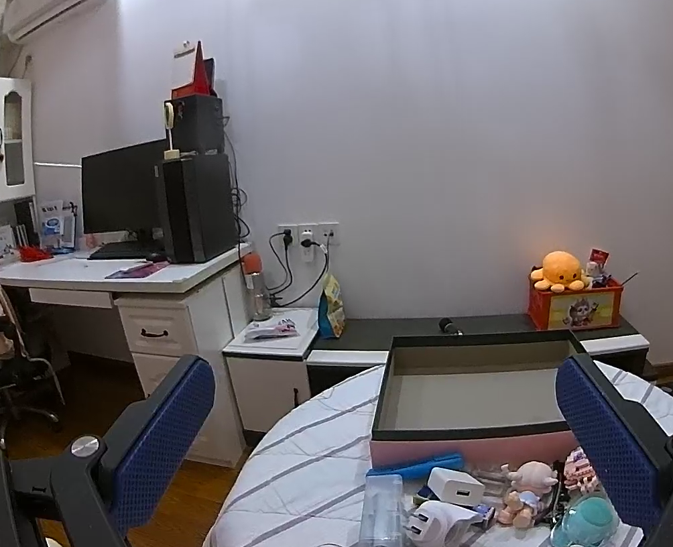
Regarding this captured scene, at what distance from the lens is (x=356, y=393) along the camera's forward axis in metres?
0.58

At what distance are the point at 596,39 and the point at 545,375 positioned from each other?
1.40m

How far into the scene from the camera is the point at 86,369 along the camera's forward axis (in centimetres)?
214.6

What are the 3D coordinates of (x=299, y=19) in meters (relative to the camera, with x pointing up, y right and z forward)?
(0.993, -0.169, 1.406)

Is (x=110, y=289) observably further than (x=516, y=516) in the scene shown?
Yes

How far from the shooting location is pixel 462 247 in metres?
1.51

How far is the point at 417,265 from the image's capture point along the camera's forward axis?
1570 millimetres

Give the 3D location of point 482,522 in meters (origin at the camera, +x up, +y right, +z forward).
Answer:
(-0.238, 0.129, 0.320)

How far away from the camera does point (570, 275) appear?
1.26m

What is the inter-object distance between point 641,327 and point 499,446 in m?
1.55

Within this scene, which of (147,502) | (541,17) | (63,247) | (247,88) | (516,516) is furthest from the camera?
(63,247)

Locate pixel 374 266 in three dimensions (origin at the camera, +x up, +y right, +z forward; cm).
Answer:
(2.7, 14.7, 160.7)

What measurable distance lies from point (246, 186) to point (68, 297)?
2.783ft

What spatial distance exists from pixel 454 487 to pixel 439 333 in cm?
115.0

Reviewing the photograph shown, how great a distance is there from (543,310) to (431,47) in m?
1.04

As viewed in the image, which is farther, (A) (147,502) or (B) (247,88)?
(B) (247,88)

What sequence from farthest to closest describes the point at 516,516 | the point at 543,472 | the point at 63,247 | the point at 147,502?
1. the point at 63,247
2. the point at 543,472
3. the point at 516,516
4. the point at 147,502

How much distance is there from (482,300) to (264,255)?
0.90 metres

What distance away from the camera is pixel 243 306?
1.58 m

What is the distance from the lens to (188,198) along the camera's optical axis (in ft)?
4.41

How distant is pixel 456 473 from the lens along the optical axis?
0.36 m

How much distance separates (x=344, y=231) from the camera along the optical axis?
1596 millimetres

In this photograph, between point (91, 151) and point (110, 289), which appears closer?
point (110, 289)
